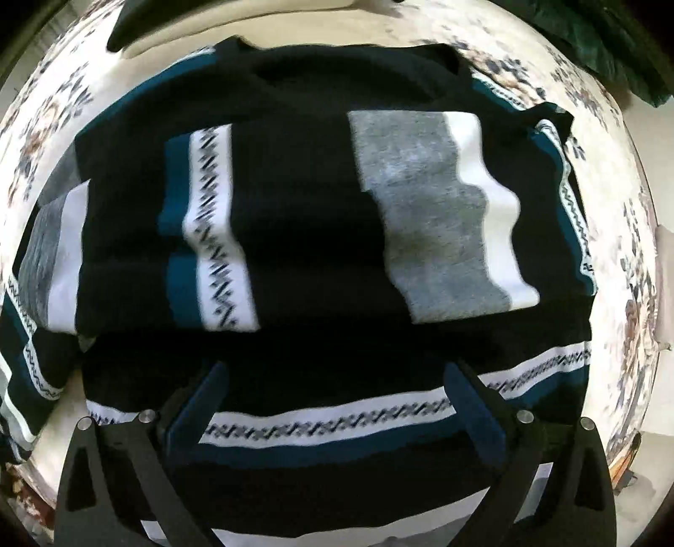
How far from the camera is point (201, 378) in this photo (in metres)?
0.091

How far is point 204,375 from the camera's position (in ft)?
0.307
